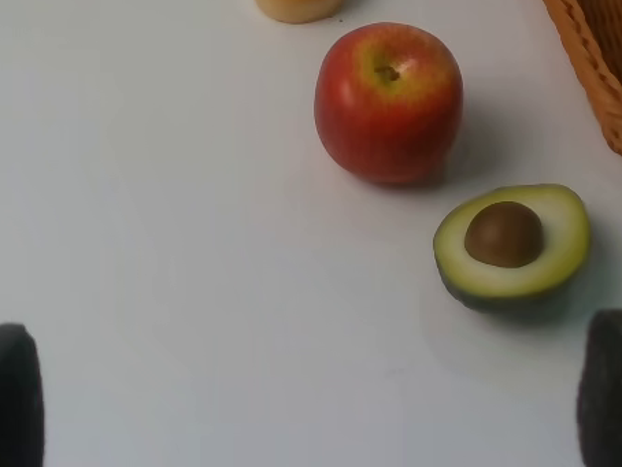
A gripper closing on the apple needs an opening of about 0.077 m.
The apple sits 0.424 m from the camera.
